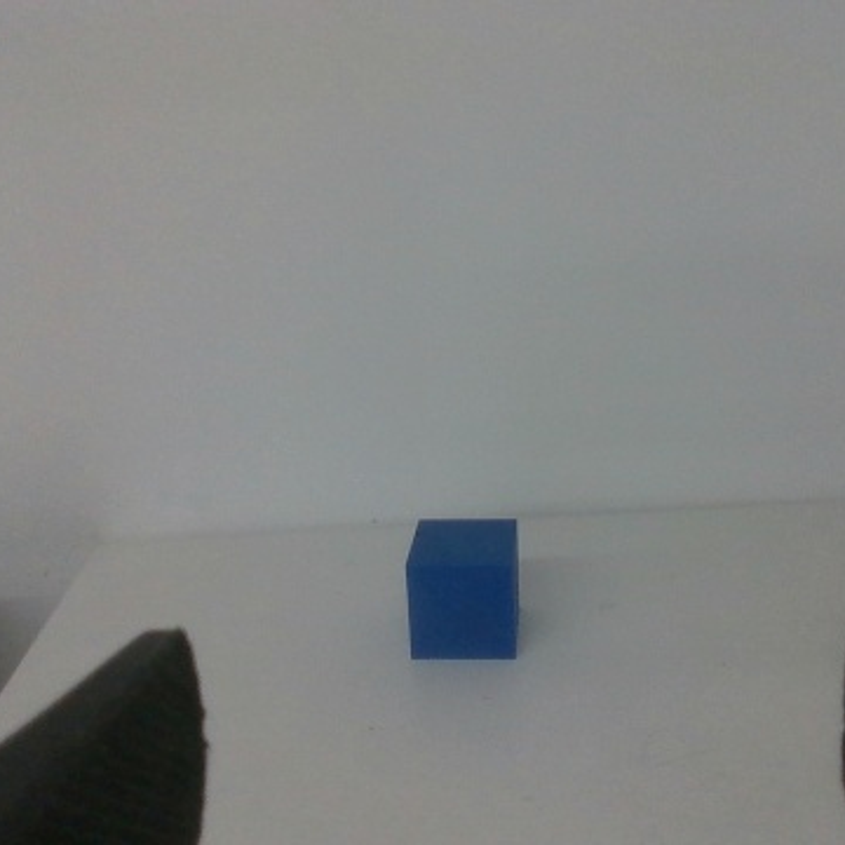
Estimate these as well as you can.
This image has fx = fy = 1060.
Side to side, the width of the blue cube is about 5.2 cm.
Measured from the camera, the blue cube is 50.1 cm away.
